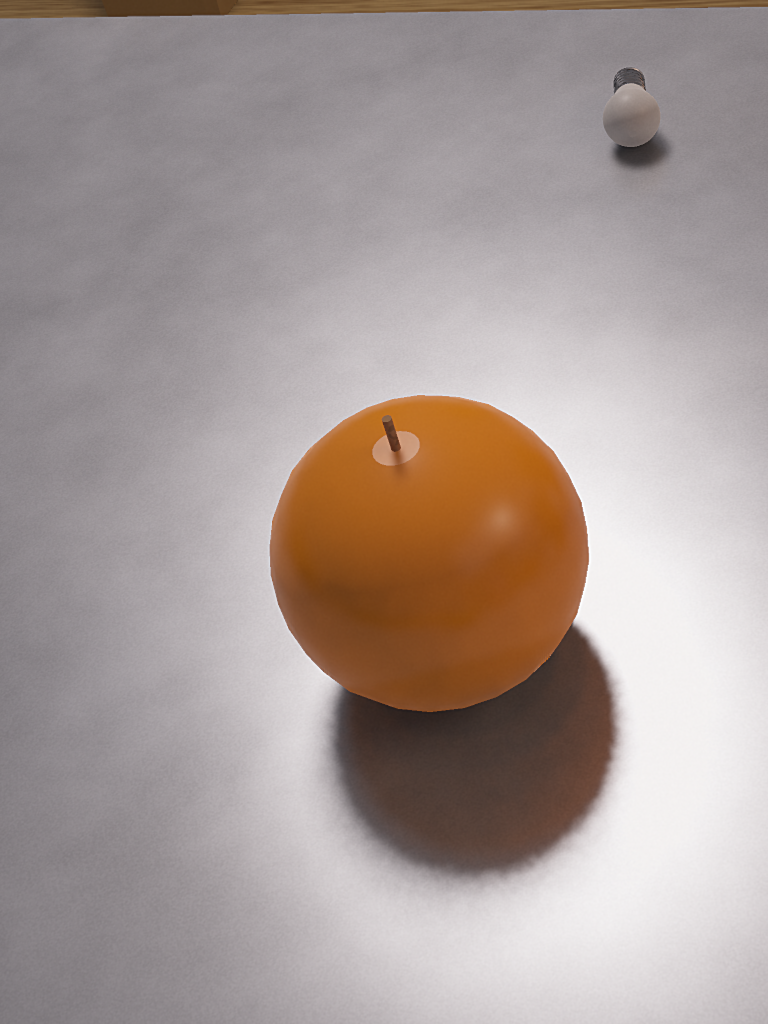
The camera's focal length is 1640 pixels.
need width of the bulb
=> 0.8 inches.
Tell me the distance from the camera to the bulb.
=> 23.3 inches.
